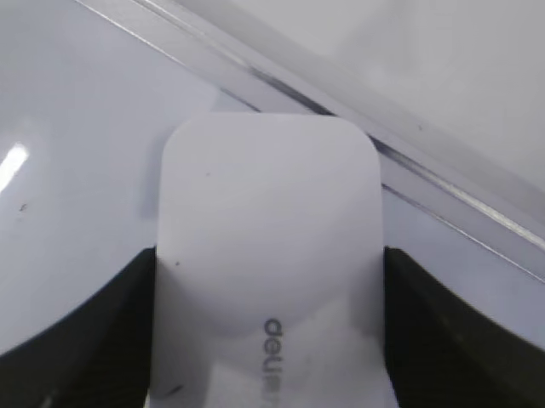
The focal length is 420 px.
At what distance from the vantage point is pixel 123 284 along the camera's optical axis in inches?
3.68

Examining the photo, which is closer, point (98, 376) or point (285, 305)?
point (98, 376)

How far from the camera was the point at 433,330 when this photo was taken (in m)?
0.083

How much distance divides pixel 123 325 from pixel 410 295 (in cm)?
6.2

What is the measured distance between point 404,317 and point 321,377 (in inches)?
1.16

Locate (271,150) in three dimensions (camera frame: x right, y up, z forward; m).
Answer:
(-0.001, 0.010, 0.115)

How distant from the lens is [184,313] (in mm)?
107

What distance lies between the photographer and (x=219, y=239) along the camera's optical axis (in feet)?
0.360

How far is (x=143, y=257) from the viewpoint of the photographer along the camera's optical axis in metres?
0.107

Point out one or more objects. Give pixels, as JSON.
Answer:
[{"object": "board", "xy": [76, 127]}]

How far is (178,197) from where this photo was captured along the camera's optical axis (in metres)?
0.111

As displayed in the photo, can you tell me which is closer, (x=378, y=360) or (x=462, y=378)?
(x=462, y=378)

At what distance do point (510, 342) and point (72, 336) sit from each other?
7.8 centimetres

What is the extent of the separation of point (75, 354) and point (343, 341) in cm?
6.7

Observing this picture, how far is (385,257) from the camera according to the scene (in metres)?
0.112

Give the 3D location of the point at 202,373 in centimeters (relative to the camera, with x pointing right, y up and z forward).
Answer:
(-1.8, -4.7, 10.7)

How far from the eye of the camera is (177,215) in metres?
0.110
